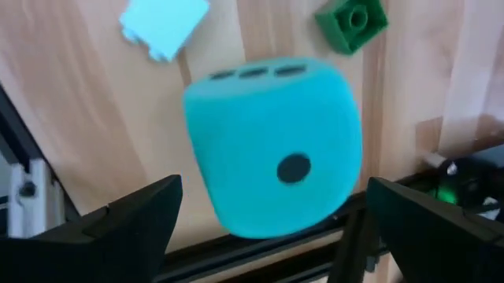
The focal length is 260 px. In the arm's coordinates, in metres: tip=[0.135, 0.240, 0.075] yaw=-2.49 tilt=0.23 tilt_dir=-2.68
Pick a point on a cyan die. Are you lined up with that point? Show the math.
Cyan die: at (271, 145)
Spot straight below the gripper: (272, 177)
Gap right in the image ≈ -0.001 m
Gap up in the image ≈ 0.016 m
Image right, in the arm's axes = (cos(yaw), sin(yaw)) = (cos(-2.49), sin(-2.49)) = (-0.795, -0.606)
Image up, in the arm's axes = (-sin(yaw), cos(yaw)) = (0.606, -0.795)
Move = gap right · image right + gap up · image up = -0.001 · (-0.795, -0.606) + 0.016 · (0.606, -0.795) = (0.010, -0.012) m
New position = tip + move = (0.135, 0.240) + (0.010, -0.012) = (0.145, 0.228) m
Length of the move = √(0.010² + (-0.012)²) = 0.016 m
Lined up (within 0.02 m)? 0.016 < 0.02, so yes
